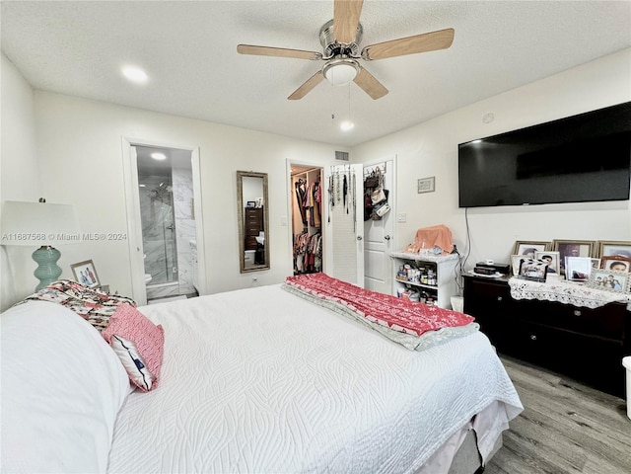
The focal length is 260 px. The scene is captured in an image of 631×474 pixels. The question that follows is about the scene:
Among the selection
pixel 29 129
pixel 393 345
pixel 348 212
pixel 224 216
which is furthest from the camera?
pixel 348 212

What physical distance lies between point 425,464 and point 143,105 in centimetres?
354

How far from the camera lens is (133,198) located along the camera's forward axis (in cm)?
271

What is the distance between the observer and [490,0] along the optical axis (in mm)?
1468

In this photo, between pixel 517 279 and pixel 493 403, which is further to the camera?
pixel 517 279

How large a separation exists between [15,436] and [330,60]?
205 centimetres

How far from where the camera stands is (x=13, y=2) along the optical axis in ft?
4.58

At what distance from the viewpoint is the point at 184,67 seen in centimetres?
201

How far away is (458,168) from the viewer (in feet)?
9.41

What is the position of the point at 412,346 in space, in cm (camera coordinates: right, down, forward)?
(43, 48, 112)

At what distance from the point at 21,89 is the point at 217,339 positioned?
260cm

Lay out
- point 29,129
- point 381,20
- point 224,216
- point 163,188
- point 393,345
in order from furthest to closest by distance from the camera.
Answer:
point 163,188 → point 224,216 → point 29,129 → point 381,20 → point 393,345

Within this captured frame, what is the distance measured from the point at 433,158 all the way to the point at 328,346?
2866mm

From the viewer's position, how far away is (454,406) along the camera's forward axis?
1066mm

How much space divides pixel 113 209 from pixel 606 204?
4445 millimetres

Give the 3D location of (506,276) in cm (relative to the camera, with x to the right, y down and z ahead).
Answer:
(183, 37, 245)

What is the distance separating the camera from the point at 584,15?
5.22 feet

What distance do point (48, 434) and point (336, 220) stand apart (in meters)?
3.62

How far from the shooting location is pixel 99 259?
258 centimetres

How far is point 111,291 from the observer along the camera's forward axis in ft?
8.64

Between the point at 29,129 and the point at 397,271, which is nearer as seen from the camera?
the point at 29,129

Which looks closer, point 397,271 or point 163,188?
point 397,271

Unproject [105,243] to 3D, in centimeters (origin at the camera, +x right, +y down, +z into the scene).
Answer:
(-215, 7, 260)
